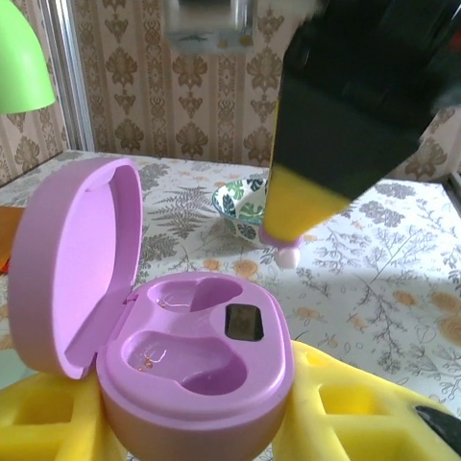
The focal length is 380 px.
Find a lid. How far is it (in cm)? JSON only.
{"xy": [78, 235], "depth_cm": 8.1}
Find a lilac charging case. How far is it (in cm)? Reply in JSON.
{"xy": [189, 351], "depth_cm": 7.5}
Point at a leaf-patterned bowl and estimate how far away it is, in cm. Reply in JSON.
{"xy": [238, 201], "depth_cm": 49.8}
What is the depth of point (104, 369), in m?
0.07
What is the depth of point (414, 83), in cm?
12.9
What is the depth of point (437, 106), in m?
0.14
